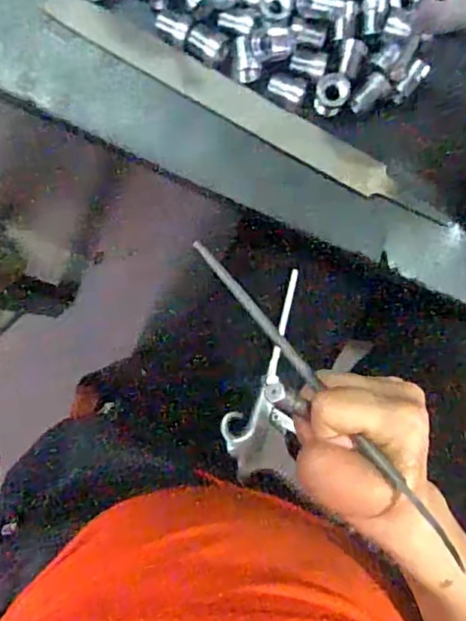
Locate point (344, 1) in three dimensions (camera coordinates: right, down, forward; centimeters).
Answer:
(7.1, -19.6, 38.1)

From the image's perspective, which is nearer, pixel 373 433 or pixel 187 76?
pixel 373 433

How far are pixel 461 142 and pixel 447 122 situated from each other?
0.054 feet

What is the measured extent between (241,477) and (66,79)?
12.30 inches

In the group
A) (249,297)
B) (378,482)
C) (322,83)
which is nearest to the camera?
(378,482)

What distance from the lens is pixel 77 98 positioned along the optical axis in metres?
0.401

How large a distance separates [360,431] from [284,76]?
0.237 metres

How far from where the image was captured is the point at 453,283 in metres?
0.398

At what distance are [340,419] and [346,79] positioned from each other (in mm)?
224

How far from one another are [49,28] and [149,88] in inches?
3.03

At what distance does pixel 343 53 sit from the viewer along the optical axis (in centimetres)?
38.2

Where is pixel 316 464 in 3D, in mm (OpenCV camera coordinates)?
(41, 75, 276)

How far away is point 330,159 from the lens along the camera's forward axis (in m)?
0.391

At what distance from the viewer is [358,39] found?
0.386 metres

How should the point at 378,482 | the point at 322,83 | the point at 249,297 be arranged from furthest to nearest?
1. the point at 322,83
2. the point at 249,297
3. the point at 378,482

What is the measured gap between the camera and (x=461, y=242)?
396 millimetres

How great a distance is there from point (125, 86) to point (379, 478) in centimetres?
30.1

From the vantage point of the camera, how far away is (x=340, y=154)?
390 millimetres

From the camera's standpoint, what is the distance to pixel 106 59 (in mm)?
398

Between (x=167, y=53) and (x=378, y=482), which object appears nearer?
(x=378, y=482)

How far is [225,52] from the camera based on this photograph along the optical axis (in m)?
0.391

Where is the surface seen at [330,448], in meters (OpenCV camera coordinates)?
(0.047, 0.068, 0.279)

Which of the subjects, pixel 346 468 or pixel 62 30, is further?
pixel 62 30
